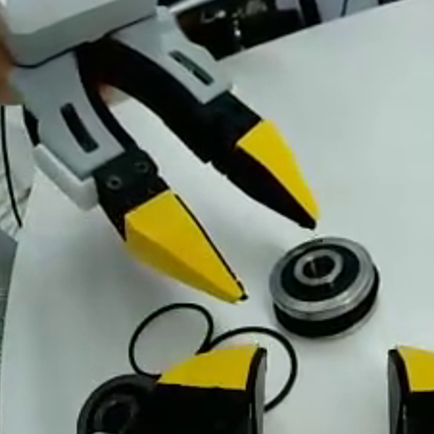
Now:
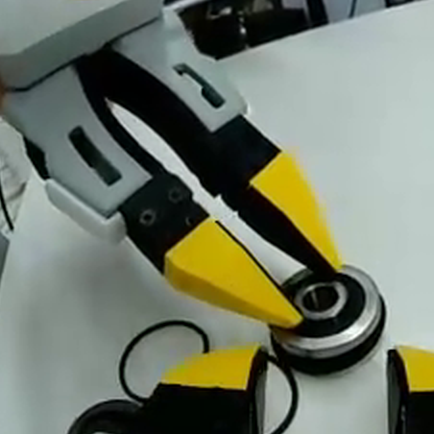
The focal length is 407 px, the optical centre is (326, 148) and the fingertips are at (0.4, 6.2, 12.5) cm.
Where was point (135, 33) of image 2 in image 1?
[133, 26]
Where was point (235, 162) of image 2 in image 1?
[223, 128]
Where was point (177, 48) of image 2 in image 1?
[171, 39]
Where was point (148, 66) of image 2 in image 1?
[146, 51]
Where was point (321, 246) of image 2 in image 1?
[302, 199]
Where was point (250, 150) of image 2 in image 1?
[236, 116]
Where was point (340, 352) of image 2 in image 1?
[336, 315]
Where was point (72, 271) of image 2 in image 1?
[79, 263]
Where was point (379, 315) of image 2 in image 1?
[372, 281]
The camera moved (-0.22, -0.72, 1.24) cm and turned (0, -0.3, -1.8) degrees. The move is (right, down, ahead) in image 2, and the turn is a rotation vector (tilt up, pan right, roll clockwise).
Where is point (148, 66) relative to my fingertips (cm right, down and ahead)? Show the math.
Same point in image 1: (146, 51)
Lens distortion: too large to triangulate
Estimated depth: about 15.0 cm
Right of the camera: about -7.1 cm
Down from the camera: about -3.3 cm
Offset = (right, down, depth) - fingertips = (-7.1, -3.3, 15.0) - (0.4, 6.2, 12.5) = (-7.5, -9.5, 2.5) cm
If I closed now, would that point be between the fingertips? no
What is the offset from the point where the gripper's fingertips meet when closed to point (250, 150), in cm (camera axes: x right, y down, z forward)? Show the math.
Same point in image 1: (236, 116)
Lens distortion: too large to triangulate
Estimated depth: about 14.8 cm
Right of the camera = (x - centre x) * depth / focal length = (250 - 326) * 14.8 / 407 = -2.8 cm
Down from the camera = (y - centre y) * depth / focal length = (150 - 148) * 14.8 / 407 = 0.1 cm
Offset = (right, down, depth) - fingertips = (-2.8, 0.1, 14.8) - (0.4, 6.2, 12.5) = (-3.2, -6.1, 2.3) cm
If I closed now, would that point be between the fingertips? no
